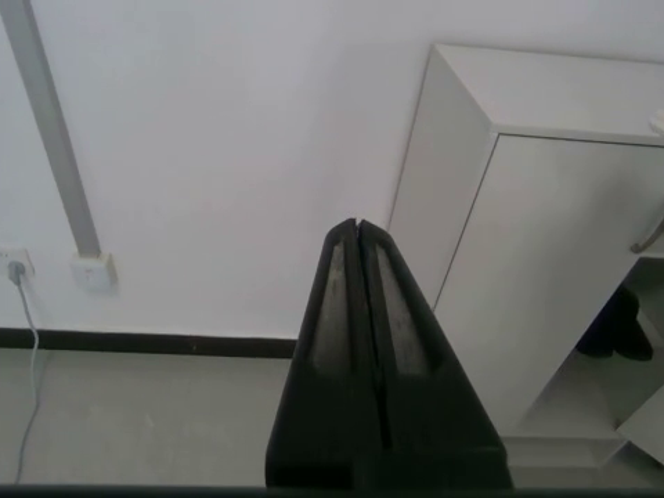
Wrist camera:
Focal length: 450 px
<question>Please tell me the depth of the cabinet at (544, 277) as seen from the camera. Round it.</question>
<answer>61 centimetres.</answer>
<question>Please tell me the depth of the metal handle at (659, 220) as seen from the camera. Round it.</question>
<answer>56 centimetres.</answer>
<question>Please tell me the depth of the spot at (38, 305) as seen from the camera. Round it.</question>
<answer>100 centimetres.</answer>
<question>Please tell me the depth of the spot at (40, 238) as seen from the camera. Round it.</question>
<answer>89 centimetres.</answer>
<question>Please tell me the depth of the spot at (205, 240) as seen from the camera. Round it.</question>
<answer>91 centimetres.</answer>
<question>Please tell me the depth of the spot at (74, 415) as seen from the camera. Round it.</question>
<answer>99 centimetres.</answer>
